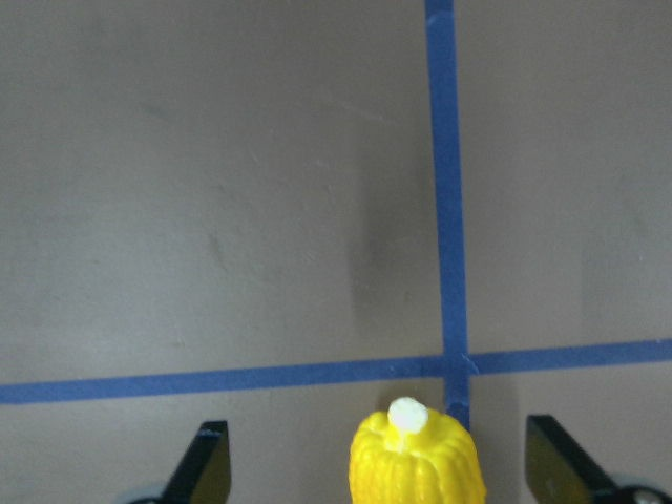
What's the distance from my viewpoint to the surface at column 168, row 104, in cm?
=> around 18.0 cm
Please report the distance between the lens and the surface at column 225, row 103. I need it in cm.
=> around 17.9 cm
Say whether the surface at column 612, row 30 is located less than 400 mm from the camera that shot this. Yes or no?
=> yes
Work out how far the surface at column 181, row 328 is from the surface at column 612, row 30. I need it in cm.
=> around 19.6 cm
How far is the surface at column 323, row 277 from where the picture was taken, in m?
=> around 0.193 m
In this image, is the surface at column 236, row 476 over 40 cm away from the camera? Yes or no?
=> no
